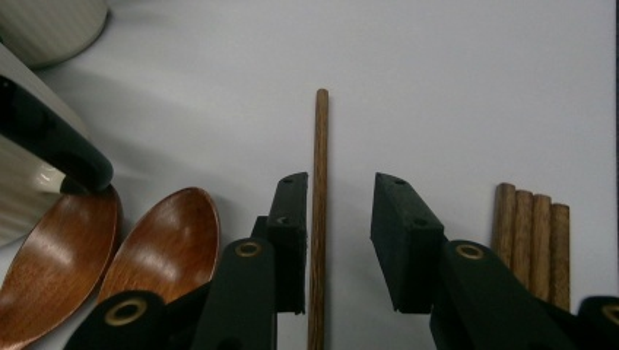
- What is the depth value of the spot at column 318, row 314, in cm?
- About 12.3 centimeters.
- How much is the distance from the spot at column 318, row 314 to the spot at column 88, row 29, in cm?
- About 21.7 centimeters.
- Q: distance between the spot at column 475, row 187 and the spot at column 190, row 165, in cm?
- About 13.8 centimeters.
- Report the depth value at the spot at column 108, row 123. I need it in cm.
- About 17.6 centimeters.
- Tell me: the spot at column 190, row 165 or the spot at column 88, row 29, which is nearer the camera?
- The spot at column 190, row 165.
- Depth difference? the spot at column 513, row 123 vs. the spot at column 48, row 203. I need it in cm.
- About 2.3 centimeters.
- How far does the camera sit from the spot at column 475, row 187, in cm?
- About 14.6 centimeters.
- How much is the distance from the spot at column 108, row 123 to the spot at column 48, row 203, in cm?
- About 5.6 centimeters.
